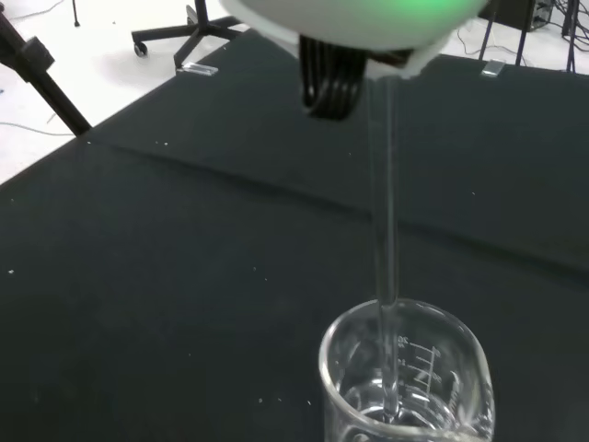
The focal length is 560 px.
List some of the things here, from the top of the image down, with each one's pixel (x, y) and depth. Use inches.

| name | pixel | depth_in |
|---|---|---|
| black tripod | [571, 20] | 93.1 |
| black wheeled stand | [198, 26] | 96.7 |
| black wheeled stand | [30, 59] | 22.0 |
| clear glass beaker | [445, 393] | 10.5 |

